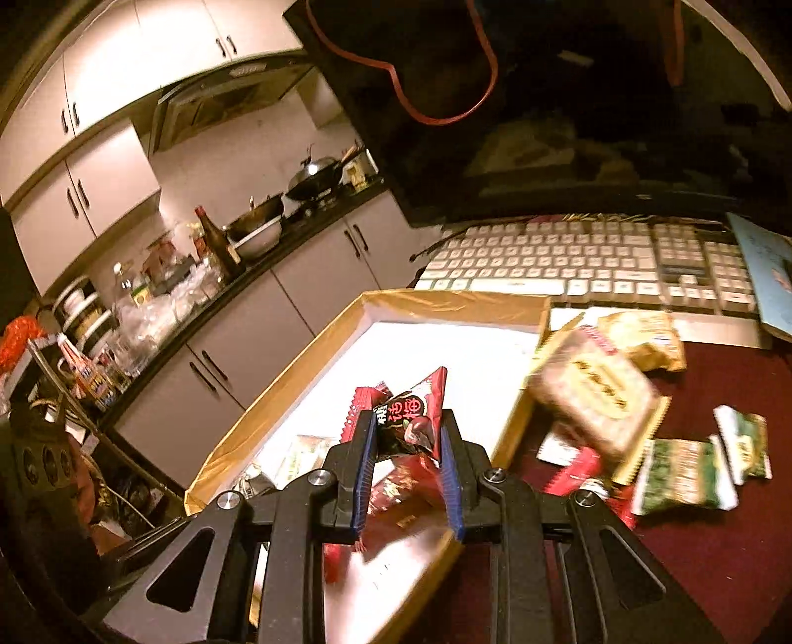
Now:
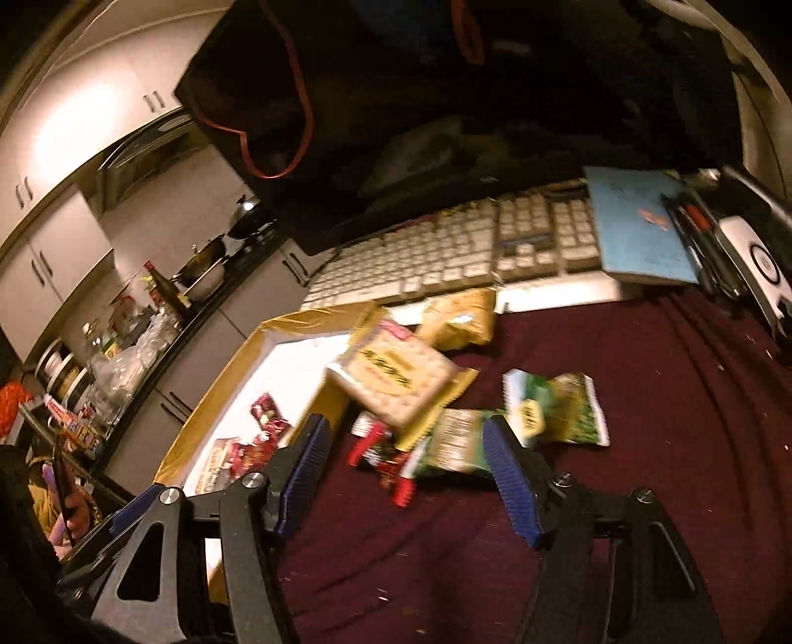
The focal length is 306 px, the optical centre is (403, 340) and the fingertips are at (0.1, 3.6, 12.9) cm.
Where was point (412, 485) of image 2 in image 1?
[634, 522]
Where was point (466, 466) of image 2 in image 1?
[700, 498]
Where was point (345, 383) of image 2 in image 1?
[559, 397]
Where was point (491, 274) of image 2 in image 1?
[659, 296]
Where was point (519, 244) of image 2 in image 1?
[682, 273]
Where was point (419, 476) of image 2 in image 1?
[650, 512]
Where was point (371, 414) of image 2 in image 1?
[581, 438]
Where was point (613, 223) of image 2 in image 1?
[759, 276]
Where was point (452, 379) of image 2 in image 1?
[653, 405]
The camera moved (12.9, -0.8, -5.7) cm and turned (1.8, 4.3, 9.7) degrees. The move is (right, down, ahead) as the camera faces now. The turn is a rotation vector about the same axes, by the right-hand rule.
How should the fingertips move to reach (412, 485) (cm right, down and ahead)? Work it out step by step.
Same point in image 1: (634, 522)
Lens distortion: too large to triangulate
Estimated depth ≈ 17.5 cm
Right of the camera ≈ 0.5 cm
Down from the camera ≈ 9.0 cm
Offset = (right, down, depth) - fingertips = (0.5, 9.0, 17.5) - (0.1, 3.6, 12.9) = (0.4, 5.4, 4.6) cm
Would closing now pinch that exact spot? no
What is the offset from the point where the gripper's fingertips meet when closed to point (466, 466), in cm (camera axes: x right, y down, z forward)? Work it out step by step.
Same point in image 1: (700, 498)
Lens distortion: too large to triangulate
Estimated depth ≈ 15.3 cm
Right of the camera ≈ 3.4 cm
Down from the camera ≈ 6.8 cm
Offset = (right, down, depth) - fingertips = (3.4, 6.8, 15.3) - (0.1, 3.6, 12.9) = (3.3, 3.2, 2.4) cm
Would closing now pinch that exact spot? no
